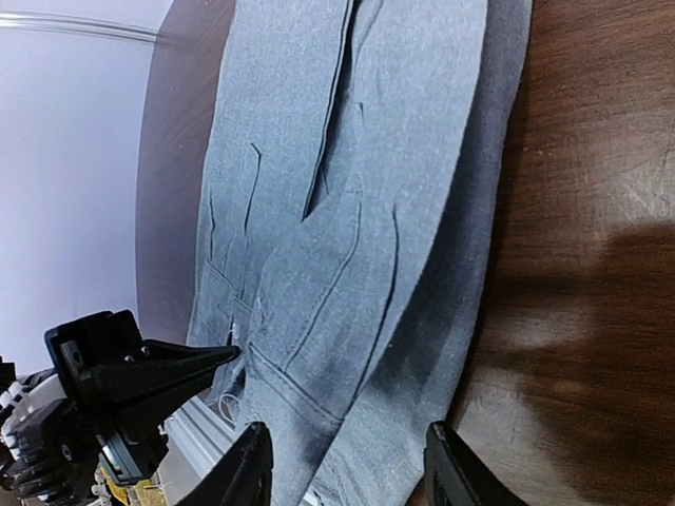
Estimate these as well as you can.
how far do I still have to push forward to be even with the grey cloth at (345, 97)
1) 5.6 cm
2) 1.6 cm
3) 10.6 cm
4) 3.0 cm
3
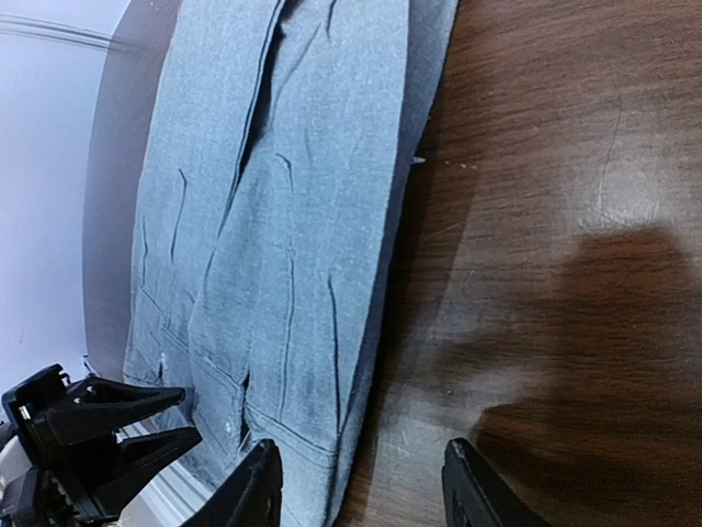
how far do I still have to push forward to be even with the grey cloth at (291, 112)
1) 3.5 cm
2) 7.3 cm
2
